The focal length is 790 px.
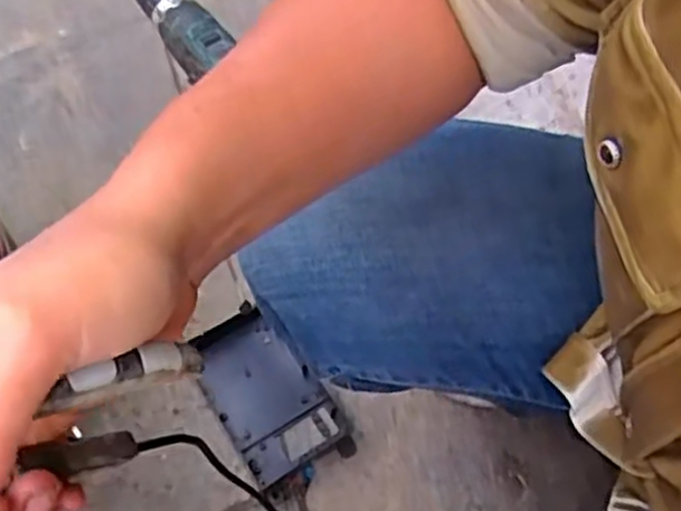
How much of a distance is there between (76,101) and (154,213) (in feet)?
2.559

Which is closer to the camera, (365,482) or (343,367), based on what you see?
(343,367)

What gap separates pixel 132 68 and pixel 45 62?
0.106 metres

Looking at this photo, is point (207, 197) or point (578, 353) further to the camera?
point (578, 353)

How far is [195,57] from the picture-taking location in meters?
0.730

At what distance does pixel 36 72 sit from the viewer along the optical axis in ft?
3.155

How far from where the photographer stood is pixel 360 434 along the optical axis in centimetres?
76.7

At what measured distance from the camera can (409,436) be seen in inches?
30.55

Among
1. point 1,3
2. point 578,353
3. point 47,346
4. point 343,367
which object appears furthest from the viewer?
point 1,3

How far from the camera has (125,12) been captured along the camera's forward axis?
1.017 m

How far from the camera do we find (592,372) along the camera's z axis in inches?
17.35

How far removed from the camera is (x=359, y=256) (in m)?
0.442

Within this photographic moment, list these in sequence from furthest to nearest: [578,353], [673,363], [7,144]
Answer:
[7,144] → [578,353] → [673,363]

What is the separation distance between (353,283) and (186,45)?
37.8 cm

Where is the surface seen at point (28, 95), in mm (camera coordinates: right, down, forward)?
(-373, -191, 943)

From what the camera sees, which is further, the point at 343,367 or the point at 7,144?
the point at 7,144

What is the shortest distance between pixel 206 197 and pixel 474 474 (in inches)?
22.86

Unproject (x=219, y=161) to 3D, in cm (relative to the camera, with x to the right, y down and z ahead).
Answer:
(-3.8, -2.9, 24.8)

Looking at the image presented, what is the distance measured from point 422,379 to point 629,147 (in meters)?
0.244

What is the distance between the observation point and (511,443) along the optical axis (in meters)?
0.775

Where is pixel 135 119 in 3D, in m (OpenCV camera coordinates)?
(-0.239, -0.160, 0.925)

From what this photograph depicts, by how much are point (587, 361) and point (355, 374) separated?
0.136m

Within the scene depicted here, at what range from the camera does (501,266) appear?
453 mm
